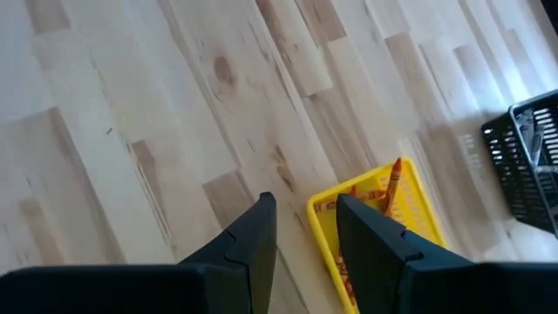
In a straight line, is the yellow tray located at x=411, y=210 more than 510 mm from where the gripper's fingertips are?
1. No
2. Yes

1. No

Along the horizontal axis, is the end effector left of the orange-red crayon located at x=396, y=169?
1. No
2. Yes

2. Yes

